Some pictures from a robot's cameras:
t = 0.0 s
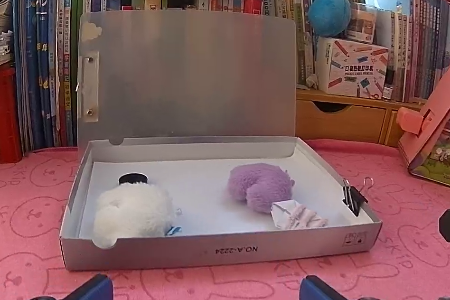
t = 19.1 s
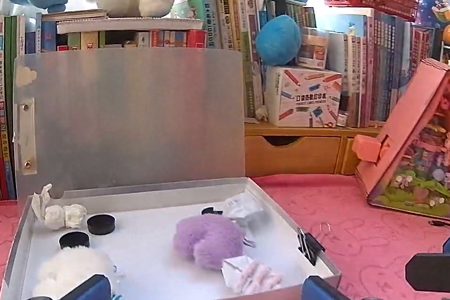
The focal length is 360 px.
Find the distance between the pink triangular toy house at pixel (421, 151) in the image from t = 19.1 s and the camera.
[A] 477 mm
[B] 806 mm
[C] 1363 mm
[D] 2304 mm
A
